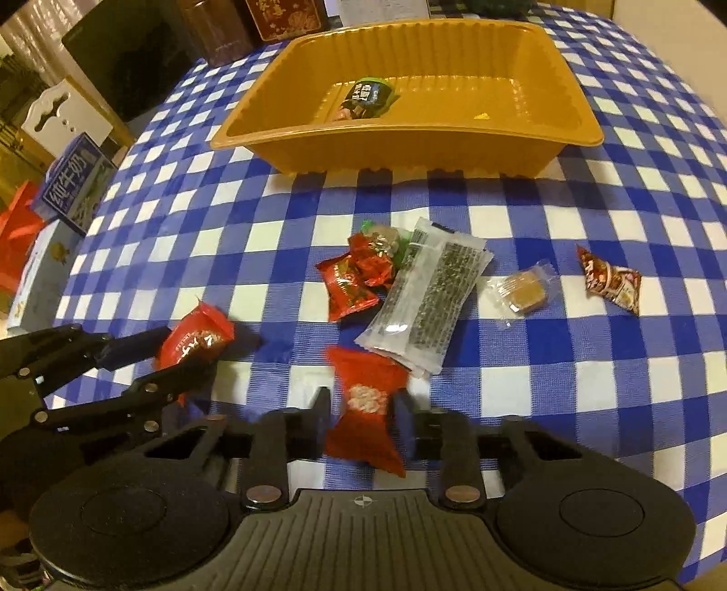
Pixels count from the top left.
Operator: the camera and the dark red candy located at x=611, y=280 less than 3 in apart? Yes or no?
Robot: no
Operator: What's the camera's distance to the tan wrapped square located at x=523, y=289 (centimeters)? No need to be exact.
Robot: around 18 cm
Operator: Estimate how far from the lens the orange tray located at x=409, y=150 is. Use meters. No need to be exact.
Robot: around 0.22 m
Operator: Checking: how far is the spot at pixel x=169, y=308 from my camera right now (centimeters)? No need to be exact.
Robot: around 24 cm
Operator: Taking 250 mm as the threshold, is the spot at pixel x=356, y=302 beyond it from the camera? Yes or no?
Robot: no
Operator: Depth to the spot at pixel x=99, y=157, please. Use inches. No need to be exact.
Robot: around 25 in
